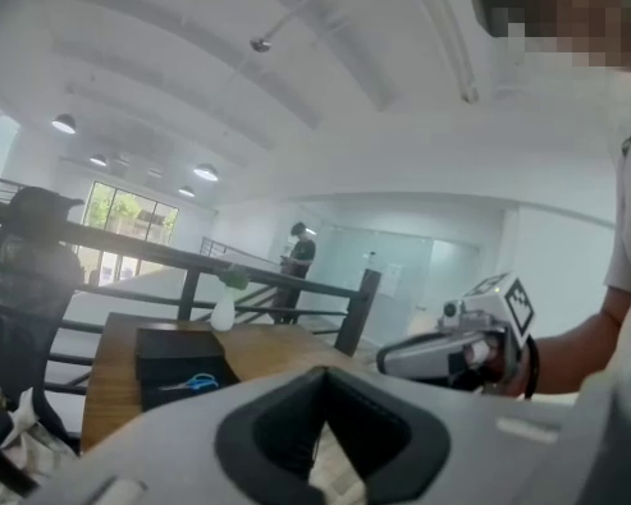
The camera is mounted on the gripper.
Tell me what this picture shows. A wide-angle view shows dark gripper jaws in front of a wooden table holding a black item and blue-handled scissors, with a person holding a device at the right and another person standing beyond a railing.
Compared with the container near (170,348), is pixel (186,256) farther from the camera? True or false? True
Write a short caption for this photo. A hand-held gripper near a wooden table with scissors in a bright, white-walled room.
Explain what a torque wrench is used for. A torque wrench is used to tighten bolts or nuts to a specific torque.
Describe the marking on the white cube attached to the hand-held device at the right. It has a black square marker with a blocky black-and-white pattern.
What is the depth value of pixel (351,257) (m)? 4.77 meters
Which is nearest the camera out of pixel (266,318) and pixel (440,361)? Pixel (440,361)
How far is pixel (266,318) from the container near (170,348) (m)? 2.64 meters
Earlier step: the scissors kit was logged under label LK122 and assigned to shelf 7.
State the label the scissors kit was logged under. The scissors kit was logged under label LK122.
